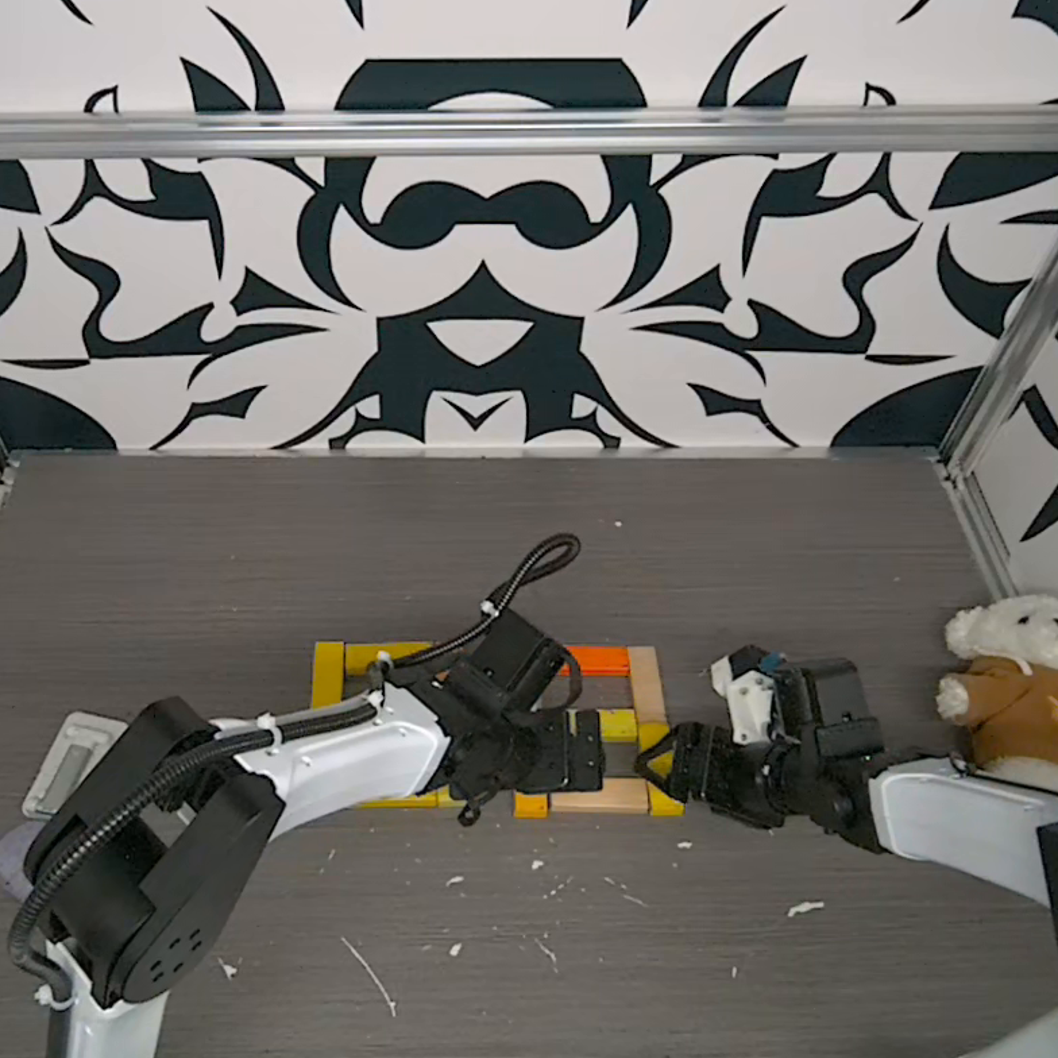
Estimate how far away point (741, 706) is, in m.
0.89
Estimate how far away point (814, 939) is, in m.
0.88
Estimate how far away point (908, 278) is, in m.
1.10
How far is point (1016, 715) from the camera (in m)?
0.93
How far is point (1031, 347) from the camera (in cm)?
112.3
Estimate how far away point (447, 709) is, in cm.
69.0
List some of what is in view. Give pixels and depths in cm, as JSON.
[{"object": "white teddy bear brown shirt", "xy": [1030, 682], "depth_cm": 94.3}]
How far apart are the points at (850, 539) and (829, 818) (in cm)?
56.3
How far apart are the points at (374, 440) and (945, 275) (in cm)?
66.0
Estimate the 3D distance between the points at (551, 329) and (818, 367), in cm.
31.9
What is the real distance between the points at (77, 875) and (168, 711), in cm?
9.0
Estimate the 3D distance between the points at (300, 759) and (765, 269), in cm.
79.8
